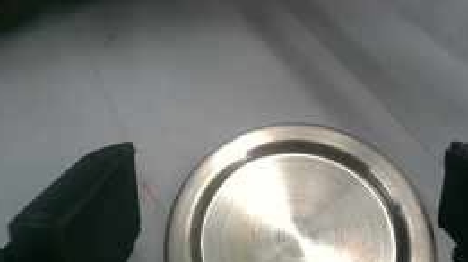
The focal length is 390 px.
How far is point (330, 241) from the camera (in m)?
0.10
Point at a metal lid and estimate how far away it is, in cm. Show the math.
Pixel: (300, 243)
Opposite edges: (167, 241), (433, 241)
Size in the image = 433 - 167 = 266 px
True size ≈ 6.9 cm
Depth = focal length * true size / size in the image = 390 * 6.9 / 266 = 10.1 cm
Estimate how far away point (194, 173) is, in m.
0.12
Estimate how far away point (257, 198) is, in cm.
11.1
